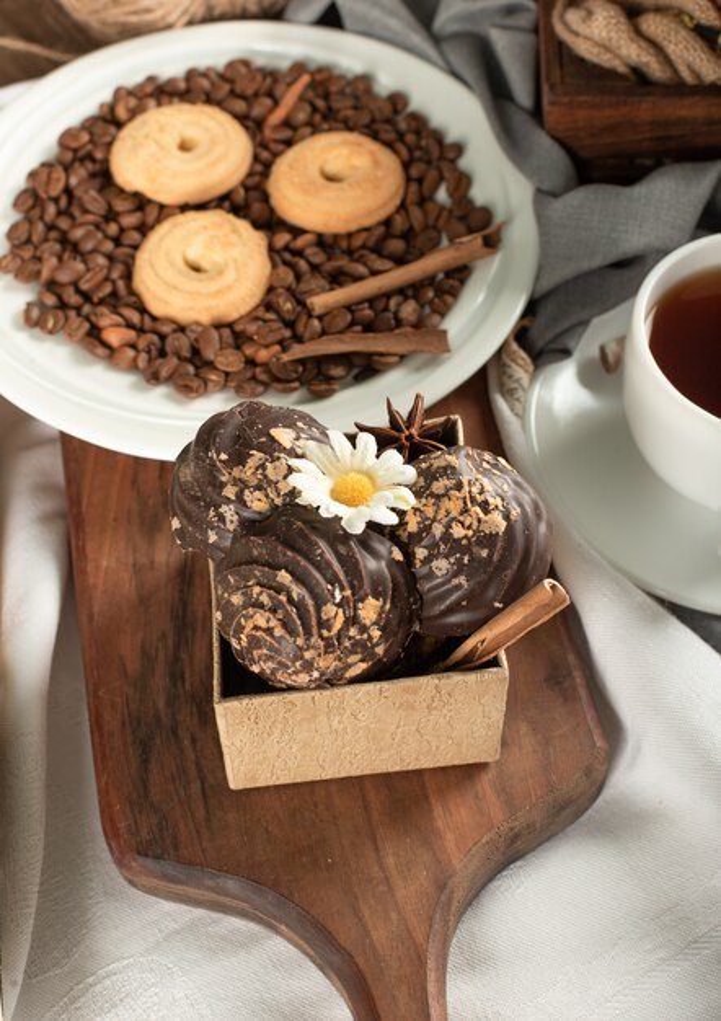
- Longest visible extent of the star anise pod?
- Around 0.030 m.
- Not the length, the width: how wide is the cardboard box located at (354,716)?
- Around 0.087 m.
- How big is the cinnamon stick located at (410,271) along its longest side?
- Around 0.074 m.
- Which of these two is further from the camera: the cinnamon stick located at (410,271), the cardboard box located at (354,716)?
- The cinnamon stick.
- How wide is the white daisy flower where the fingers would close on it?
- Around 0.037 m.
